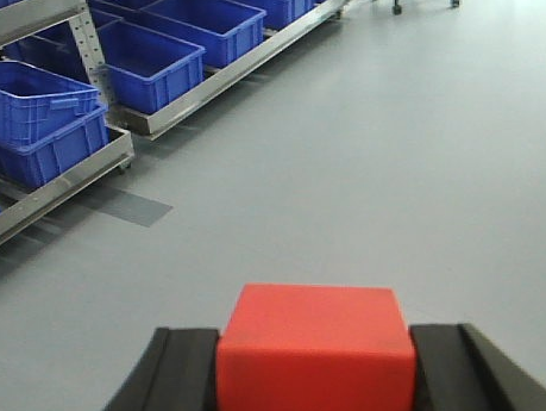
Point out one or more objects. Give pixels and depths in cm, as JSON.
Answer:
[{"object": "cube", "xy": [314, 383], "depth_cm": 9.7}, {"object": "crate", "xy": [143, 58], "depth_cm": 244.4}, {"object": "shelf", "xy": [5, 20], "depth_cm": 154.7}]

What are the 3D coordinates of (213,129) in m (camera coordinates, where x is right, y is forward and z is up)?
(-0.254, 2.545, 0.327)

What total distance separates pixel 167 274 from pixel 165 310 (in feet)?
0.507

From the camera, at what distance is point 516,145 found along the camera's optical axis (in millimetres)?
2105

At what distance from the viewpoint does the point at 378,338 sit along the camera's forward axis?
10.1 centimetres

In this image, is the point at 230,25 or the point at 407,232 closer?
the point at 407,232

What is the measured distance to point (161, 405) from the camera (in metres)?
0.091

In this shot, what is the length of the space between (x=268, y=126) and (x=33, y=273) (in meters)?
1.127

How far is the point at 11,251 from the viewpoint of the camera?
75.27 inches

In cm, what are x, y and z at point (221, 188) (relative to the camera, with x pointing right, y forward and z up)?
(-18.4, 213.9, 6.0)

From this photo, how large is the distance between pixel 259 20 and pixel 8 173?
1314 mm

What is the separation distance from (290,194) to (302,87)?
3.062 feet

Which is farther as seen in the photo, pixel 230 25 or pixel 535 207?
pixel 230 25

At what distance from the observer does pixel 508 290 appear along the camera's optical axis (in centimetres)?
153.5

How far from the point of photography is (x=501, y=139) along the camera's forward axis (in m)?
2.156

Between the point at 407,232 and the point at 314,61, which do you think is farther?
the point at 314,61

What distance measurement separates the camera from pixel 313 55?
3.163m

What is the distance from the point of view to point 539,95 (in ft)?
7.861
